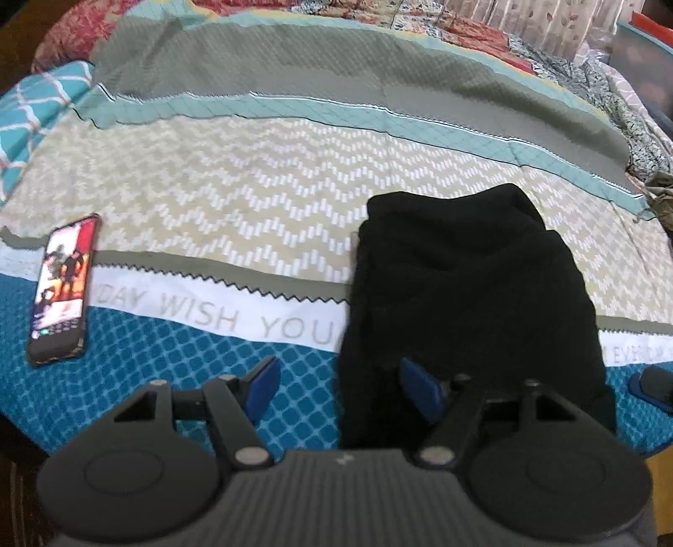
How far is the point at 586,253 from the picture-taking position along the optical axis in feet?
1.031

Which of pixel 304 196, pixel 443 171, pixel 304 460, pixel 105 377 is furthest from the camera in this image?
pixel 443 171

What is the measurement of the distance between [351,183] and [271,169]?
89mm

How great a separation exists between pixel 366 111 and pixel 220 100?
241 mm

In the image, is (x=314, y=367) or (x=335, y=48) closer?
(x=314, y=367)

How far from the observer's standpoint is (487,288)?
17.4 centimetres

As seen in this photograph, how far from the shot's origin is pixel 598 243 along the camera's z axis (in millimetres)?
333

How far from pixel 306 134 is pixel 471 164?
23.3 centimetres

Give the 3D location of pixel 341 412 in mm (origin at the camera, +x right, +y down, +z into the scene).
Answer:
(-2, 78, 186)

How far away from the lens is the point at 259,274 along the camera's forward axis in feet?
0.801

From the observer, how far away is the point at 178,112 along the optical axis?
393 millimetres

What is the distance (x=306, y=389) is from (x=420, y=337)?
0.273 ft

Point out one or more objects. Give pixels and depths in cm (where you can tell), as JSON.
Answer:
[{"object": "red patterned quilt", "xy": [80, 38]}, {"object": "patterned bed sheet", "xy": [236, 197], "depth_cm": 28.7}, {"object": "phone", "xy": [63, 290]}, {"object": "black pants", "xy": [467, 294], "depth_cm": 17.1}]

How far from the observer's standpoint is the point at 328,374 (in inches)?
8.02

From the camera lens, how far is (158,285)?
221 millimetres

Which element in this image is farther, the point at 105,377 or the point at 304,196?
the point at 304,196

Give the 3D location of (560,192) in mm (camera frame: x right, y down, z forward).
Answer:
(334, -149, 382)

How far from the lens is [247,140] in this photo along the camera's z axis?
0.351 m
